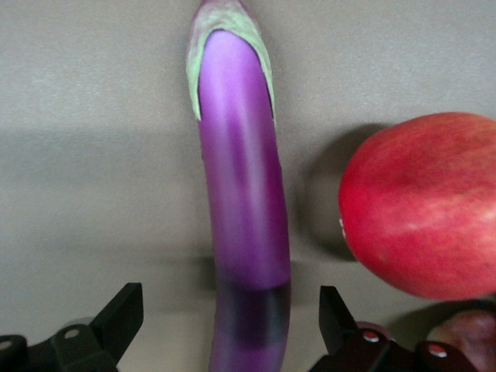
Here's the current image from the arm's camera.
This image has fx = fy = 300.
Q: After mirroring the image left-to-right, would the eggplant sit to the right or left of the apple?
A: right
Q: From the camera's view, which of right or left makes the statement 'the eggplant lies to the ___ of the apple' untrue?
A: right
